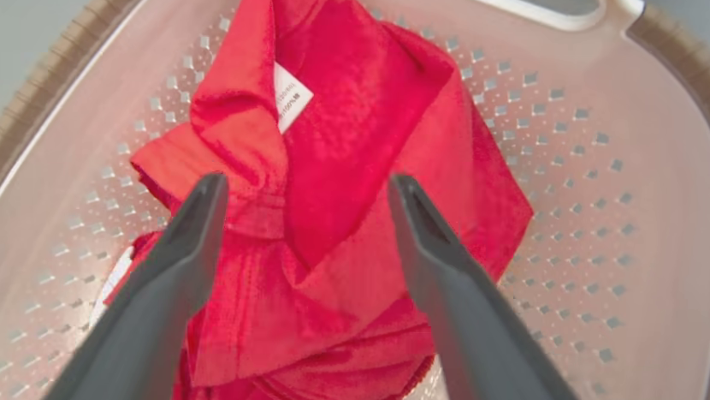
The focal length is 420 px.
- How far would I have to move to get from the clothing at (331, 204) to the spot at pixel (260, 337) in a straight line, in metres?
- About 0.060 metres.
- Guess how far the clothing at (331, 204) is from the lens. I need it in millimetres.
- About 177 millimetres.
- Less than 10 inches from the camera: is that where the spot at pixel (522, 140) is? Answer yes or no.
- Yes.
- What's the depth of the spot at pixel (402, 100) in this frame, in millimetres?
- About 186 millimetres.
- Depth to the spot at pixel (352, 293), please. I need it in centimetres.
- About 16.6 centimetres.
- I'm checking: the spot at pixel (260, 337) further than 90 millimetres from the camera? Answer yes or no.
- Yes.
